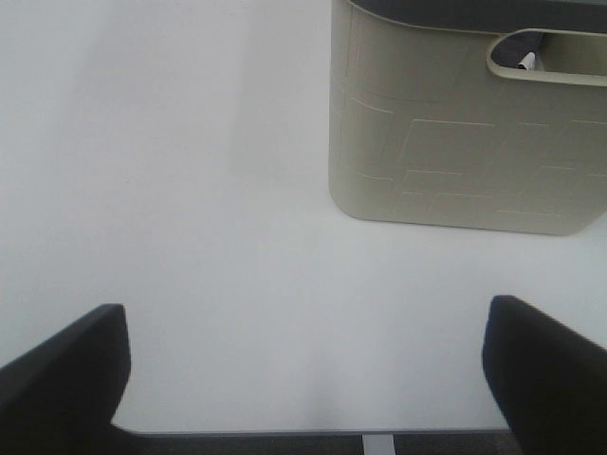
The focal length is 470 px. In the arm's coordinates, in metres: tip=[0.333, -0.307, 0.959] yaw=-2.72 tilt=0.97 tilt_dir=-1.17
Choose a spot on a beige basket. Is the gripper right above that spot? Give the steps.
Beige basket: at (464, 142)
Where the gripper would land: below the picture
Gap right in the picture ≈ 0.101 m
Gap up in the picture ≈ 0.149 m
Picture right, in the arm's axes = (cos(yaw), sin(yaw)) = (cos(-2.72), sin(-2.72)) = (-0.912, -0.409)
Picture up, in the arm's axes = (-sin(yaw), cos(yaw)) = (0.409, -0.912)
Move = gap right × picture right + gap up × picture up = 0.101 × (-0.912, -0.409) + 0.149 × (0.409, -0.912) = (-0.031, -0.177) m
Goal = tip + move = (0.333, -0.307) + (-0.031, -0.177) = (0.302, -0.484) m
Length of the move = √((-0.031)² + (-0.177)²) = 0.180 m
Lined up (within 0.02 m)? 0.180 ≥ 0.02, so no
